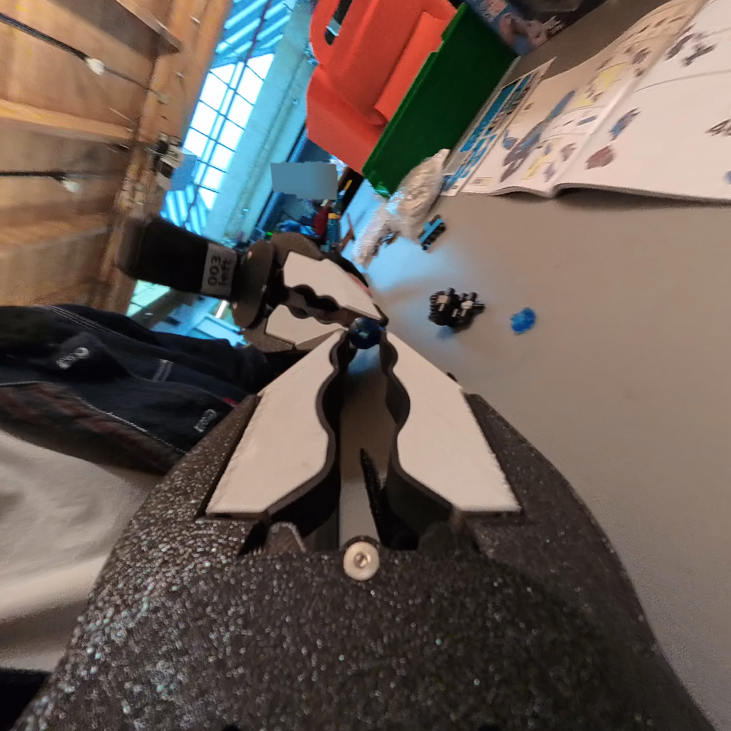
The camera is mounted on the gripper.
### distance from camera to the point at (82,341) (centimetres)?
29.8 cm

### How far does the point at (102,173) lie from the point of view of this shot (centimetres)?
403.8 cm

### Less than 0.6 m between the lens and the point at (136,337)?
Yep

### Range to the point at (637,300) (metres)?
0.140 m

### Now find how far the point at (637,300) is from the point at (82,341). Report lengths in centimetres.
43.0 cm

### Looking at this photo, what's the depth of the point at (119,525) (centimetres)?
26.2 cm

